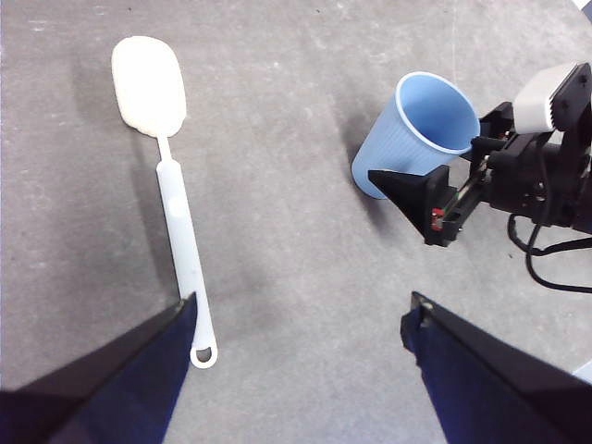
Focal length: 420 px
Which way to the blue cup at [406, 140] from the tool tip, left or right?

Right

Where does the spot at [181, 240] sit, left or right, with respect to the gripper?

Left

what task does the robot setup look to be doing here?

One arm seems to be handling the cup while the other reaches toward the white long-handled tool.

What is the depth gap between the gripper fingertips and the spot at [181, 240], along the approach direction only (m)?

0.188 m

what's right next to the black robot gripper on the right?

a light blue cup

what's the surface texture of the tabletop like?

grey, mottled and speckled

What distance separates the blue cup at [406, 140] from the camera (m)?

0.351 m

